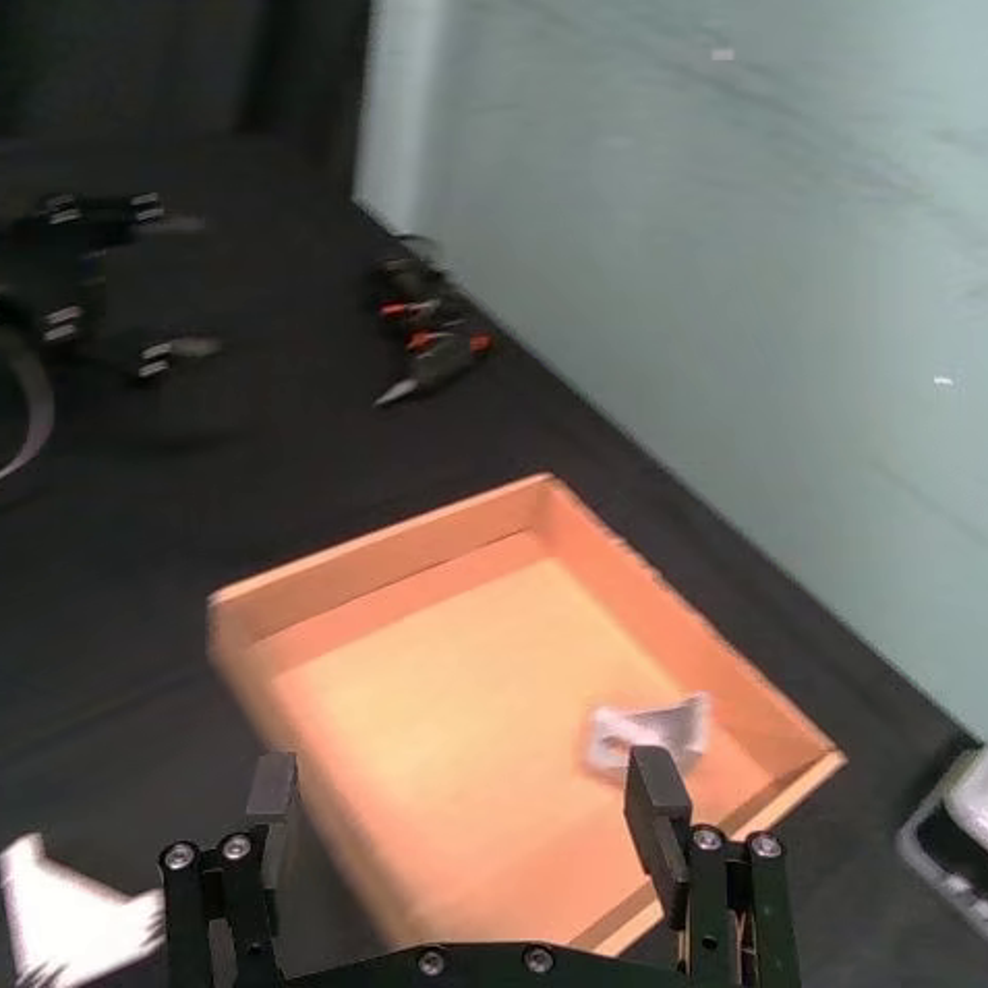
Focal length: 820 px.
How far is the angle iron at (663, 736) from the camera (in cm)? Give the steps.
Actual span ~ 5.6 cm
Opposite edges: (585, 746), (706, 732)
Span in the image = sqrt((706 - 585)**2 + (746 - 732)**2) = 122 px
Depth = focal length * actual span / span in the image = 820 * 5.6 / 122 = 37.6 cm
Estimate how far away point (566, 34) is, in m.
0.861
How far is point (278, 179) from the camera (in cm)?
76.2
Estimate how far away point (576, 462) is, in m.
0.534
